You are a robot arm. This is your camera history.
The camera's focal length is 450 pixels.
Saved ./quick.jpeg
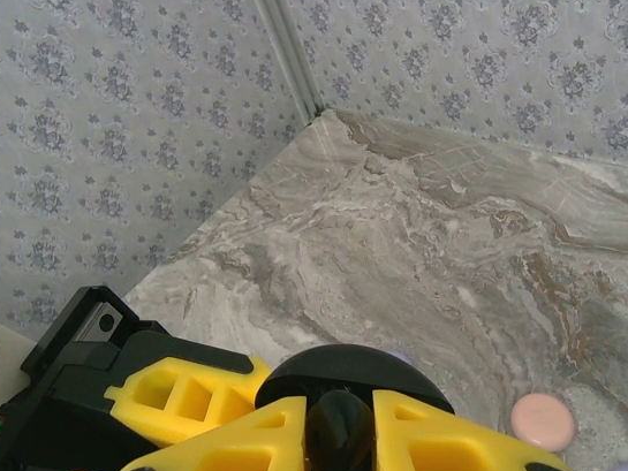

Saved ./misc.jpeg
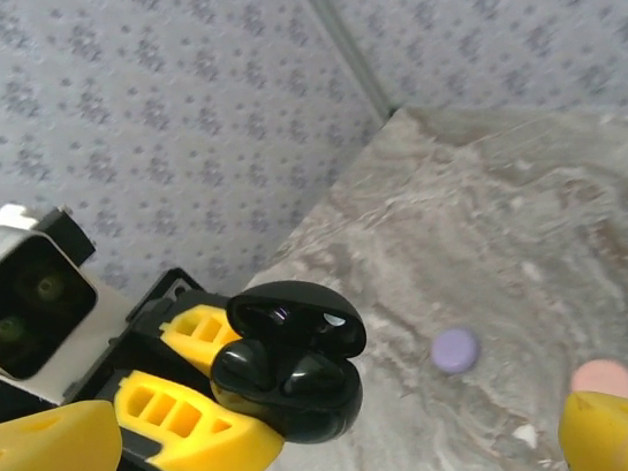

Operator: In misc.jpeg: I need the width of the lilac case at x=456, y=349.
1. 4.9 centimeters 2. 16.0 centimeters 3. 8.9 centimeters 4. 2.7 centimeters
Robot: 1
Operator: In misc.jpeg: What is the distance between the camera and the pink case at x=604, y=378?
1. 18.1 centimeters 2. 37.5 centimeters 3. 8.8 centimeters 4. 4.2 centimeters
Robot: 2
